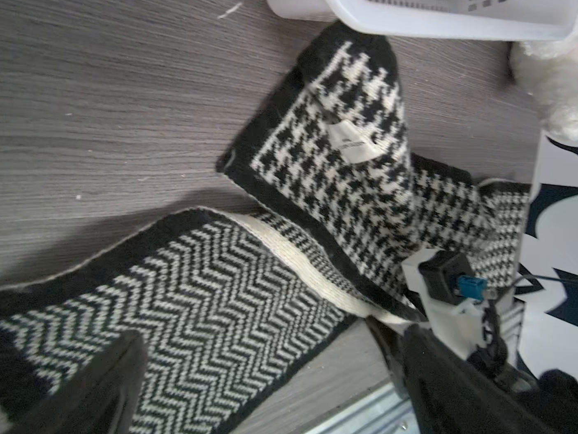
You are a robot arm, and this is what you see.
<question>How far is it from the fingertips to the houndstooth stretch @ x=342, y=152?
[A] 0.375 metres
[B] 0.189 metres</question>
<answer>[B] 0.189 metres</answer>
